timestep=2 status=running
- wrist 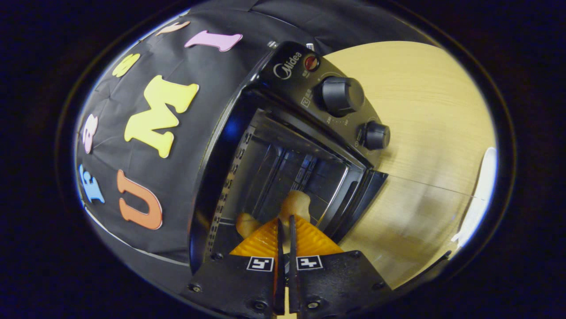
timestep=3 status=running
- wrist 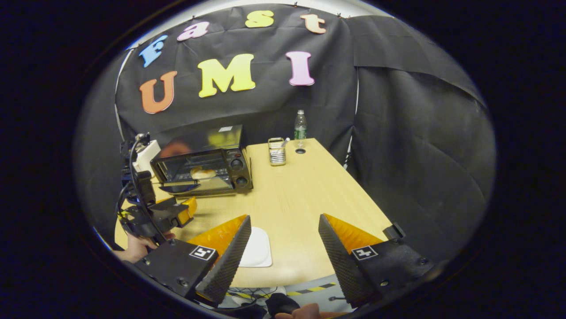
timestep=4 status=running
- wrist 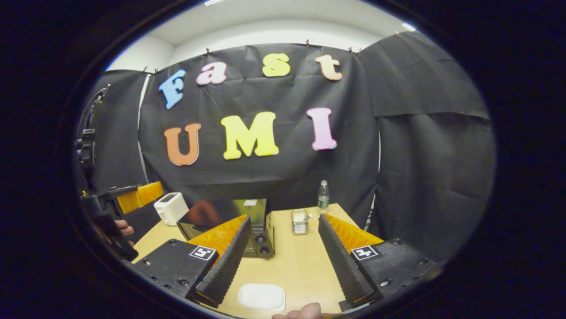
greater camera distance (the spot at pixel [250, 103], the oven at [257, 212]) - The spot at pixel [250, 103].
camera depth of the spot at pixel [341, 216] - 0.672 m.
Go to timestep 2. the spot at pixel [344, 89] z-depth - 0.082 m.
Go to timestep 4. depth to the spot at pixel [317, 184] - 0.959 m.
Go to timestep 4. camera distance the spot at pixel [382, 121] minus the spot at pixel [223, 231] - 0.746 m.
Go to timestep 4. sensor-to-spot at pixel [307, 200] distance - 0.970 m.
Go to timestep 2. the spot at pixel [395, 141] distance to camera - 0.165 m.
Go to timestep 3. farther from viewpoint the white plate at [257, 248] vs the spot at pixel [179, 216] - The white plate at [257, 248].
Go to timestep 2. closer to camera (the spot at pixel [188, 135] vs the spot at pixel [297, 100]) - The spot at pixel [297, 100].
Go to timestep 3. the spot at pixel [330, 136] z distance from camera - 1.089 m.
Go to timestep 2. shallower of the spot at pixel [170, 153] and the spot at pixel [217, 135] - The spot at pixel [217, 135].
